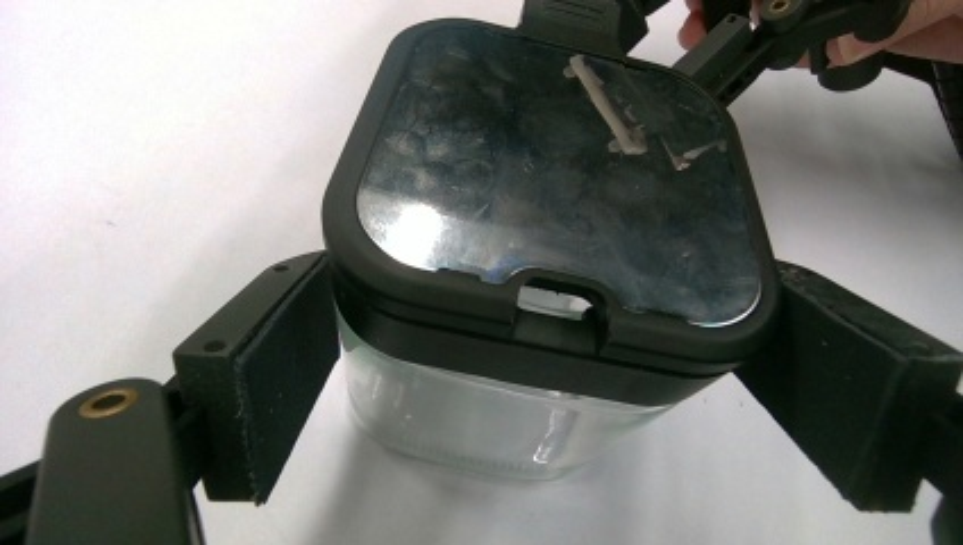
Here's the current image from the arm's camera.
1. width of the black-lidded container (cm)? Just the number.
6.3
